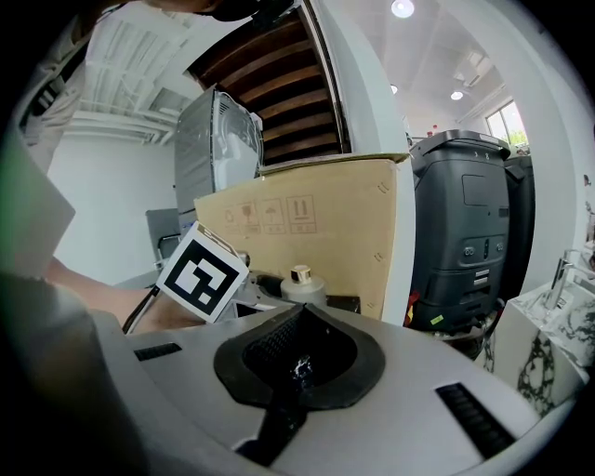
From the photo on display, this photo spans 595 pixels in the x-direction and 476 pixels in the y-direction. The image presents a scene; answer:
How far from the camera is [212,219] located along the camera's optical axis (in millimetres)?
344

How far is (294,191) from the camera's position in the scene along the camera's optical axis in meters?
0.241

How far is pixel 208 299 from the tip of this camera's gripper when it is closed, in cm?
8.0

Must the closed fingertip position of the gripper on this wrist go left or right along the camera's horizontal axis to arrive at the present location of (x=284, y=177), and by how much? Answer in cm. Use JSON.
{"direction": "left", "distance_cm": 2.7}

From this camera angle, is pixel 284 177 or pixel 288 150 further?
pixel 288 150

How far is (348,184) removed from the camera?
21.2 cm

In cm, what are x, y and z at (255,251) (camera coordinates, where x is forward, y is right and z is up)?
(31.8, -11.3, -3.6)

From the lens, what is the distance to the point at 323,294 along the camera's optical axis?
189mm

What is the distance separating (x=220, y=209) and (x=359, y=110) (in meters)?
0.818

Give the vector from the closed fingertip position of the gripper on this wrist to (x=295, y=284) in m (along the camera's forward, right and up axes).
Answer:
(0.082, -0.004, -0.015)

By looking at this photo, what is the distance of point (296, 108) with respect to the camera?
4.106 feet

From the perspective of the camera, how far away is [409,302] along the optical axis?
0.586m

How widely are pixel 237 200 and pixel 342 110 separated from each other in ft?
7.435

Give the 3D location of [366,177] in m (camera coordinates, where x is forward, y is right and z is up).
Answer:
(0.200, 0.100, 0.093)

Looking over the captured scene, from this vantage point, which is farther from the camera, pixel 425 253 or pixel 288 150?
pixel 288 150

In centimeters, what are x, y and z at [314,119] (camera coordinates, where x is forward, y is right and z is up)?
(140.7, 14.0, 141.4)

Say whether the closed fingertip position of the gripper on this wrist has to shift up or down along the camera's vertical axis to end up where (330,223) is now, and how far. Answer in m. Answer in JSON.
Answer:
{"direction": "up", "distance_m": 0.075}

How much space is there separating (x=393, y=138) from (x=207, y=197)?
1.913 feet

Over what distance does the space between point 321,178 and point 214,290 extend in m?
0.213

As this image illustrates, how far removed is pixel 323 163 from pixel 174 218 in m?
2.497

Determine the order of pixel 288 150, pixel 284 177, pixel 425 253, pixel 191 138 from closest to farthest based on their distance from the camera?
pixel 284 177 < pixel 425 253 < pixel 191 138 < pixel 288 150

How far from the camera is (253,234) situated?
0.303m

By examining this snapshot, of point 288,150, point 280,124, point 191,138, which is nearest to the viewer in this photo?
point 191,138

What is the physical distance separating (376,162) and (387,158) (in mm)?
18

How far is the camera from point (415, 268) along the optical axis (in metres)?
0.581

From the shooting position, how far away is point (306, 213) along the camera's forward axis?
0.816 feet

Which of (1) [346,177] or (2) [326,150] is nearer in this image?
(1) [346,177]
